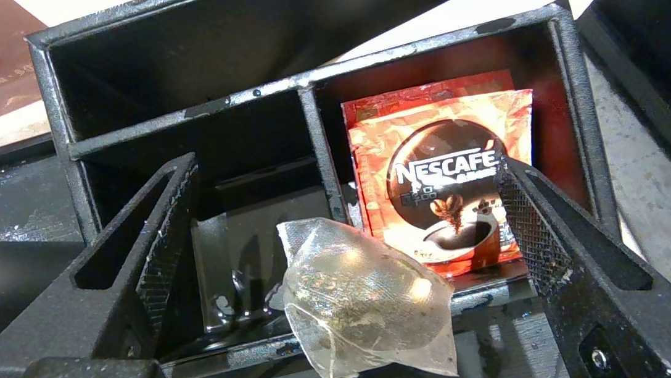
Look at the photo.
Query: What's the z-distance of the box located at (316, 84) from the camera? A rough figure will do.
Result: Approx. 12 centimetres.
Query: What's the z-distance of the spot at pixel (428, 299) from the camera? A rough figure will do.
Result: Approx. 10 centimetres.
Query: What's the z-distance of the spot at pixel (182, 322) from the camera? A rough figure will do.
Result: Approx. 16 centimetres.
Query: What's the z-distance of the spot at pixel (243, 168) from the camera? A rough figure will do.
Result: Approx. 18 centimetres.
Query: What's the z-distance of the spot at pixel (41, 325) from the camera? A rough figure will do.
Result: Approx. 6 centimetres.
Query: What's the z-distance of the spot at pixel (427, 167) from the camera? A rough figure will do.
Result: Approx. 14 centimetres.
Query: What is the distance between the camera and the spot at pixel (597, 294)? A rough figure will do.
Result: Approx. 7 centimetres.
